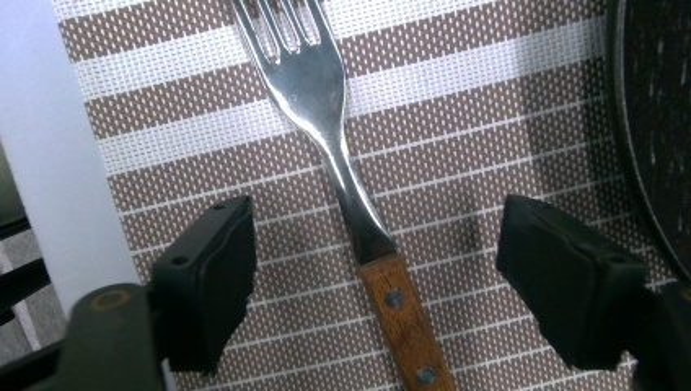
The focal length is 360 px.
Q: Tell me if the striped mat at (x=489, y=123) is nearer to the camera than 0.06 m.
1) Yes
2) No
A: 2)
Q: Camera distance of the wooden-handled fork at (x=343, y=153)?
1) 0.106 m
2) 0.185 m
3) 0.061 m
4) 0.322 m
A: 1)
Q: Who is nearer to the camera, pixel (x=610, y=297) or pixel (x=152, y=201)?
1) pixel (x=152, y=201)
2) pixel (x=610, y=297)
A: 2)
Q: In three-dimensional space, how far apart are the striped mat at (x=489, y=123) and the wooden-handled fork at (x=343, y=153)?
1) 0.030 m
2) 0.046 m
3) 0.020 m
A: 2)
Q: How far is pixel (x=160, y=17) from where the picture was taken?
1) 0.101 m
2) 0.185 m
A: 1)
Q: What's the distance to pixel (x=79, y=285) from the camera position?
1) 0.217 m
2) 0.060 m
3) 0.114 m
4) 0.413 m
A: 3)
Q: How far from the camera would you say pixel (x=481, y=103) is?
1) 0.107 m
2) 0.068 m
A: 1)
